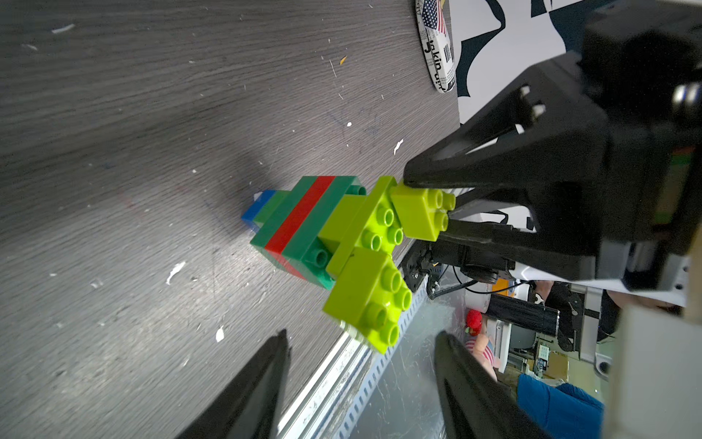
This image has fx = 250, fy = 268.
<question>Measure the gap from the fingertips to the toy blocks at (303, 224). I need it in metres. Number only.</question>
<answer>0.077</answer>
